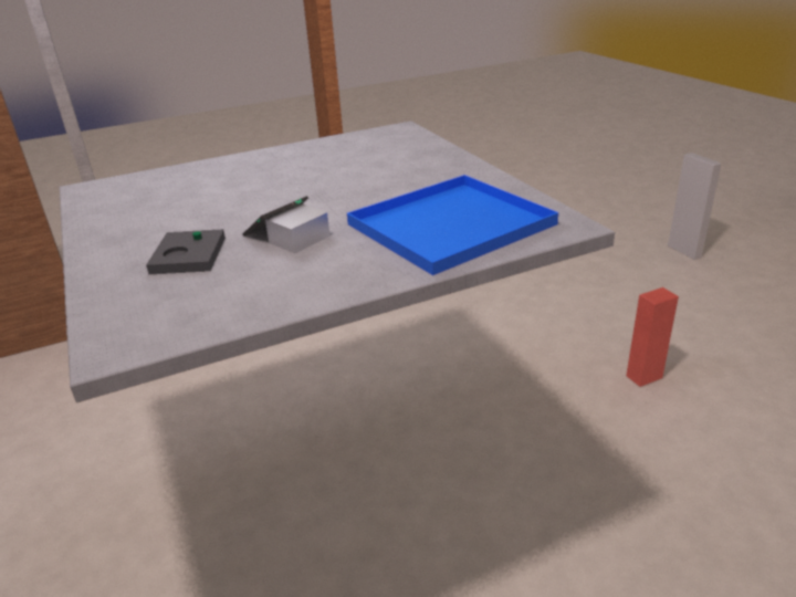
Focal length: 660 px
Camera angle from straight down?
59 deg
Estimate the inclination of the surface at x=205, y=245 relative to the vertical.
90 deg
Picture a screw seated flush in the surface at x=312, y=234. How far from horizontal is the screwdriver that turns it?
0 deg
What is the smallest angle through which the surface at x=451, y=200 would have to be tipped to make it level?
0 deg
